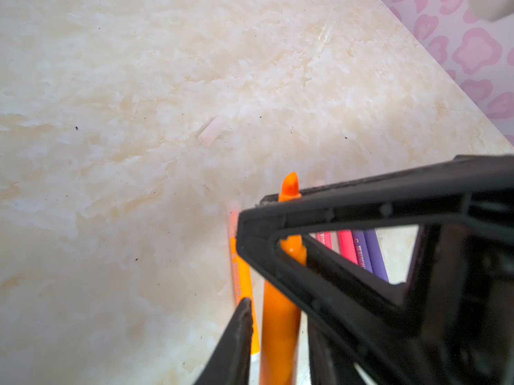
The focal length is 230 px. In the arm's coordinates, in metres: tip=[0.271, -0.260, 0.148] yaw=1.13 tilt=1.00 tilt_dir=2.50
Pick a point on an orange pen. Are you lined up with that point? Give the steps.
Orange pen: pixel (275, 354)
Spot straight below the gripper: (277, 311)
Offset right in the picture ≈ 0.001 m
Offset up in the picture ≈ -0.014 m
Picture right, in the arm's axes = (cos(yaw), sin(yaw)) = (cos(1.13), sin(1.13)) = (0.427, 0.904)
Picture up, in the arm's axes = (-sin(yaw), cos(yaw)) = (-0.904, 0.427)
Move = offset right × picture right + offset up × picture up = 0.001 × (0.427, 0.904) + (-0.014) × (-0.904, 0.427) = (0.013, -0.005) m
New position = tip + move = (0.271, -0.260) + (0.013, -0.005) = (0.284, -0.265) m
Length of the move = √(0.013² + (-0.005)²) = 0.014 m
Lined up (within 0.02 m)? 0.014 < 0.02, so yes
